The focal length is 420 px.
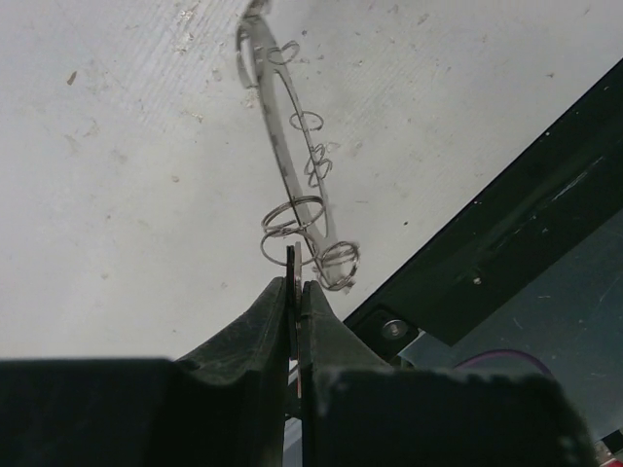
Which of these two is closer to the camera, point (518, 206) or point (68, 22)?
point (68, 22)

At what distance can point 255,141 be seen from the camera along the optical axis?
0.368m

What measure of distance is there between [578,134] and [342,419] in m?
0.444

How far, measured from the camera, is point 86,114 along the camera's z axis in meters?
0.345

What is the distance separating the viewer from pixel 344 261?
1.442 feet

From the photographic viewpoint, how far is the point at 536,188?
1.350ft

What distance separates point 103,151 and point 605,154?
46.1 centimetres

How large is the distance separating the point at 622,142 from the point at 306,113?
29.9 centimetres

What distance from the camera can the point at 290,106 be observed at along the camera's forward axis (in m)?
0.355

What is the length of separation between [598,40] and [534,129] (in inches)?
3.22

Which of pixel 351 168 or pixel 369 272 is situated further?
pixel 369 272

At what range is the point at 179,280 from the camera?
0.438m

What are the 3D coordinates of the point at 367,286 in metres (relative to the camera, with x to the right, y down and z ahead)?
(0.061, 0.058, 0.462)

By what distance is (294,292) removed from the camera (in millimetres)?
136

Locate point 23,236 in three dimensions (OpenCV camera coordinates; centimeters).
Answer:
(-27.4, 0.3, 39.7)

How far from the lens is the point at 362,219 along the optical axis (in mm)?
417

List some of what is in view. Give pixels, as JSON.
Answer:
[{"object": "keyring", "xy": [326, 243]}, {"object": "thin silvery key", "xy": [294, 261]}]

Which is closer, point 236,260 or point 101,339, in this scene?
point 236,260
